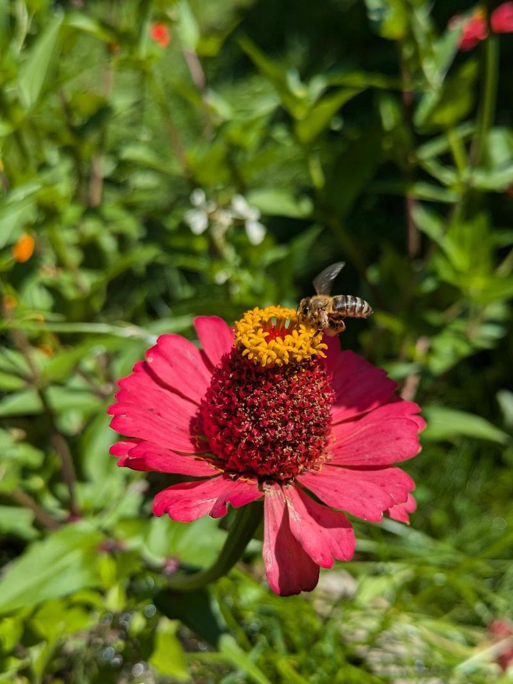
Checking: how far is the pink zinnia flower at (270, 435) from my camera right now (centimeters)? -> The pink zinnia flower at (270, 435) sits about 20 cm away.
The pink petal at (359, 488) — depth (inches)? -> I'd say 7 in.
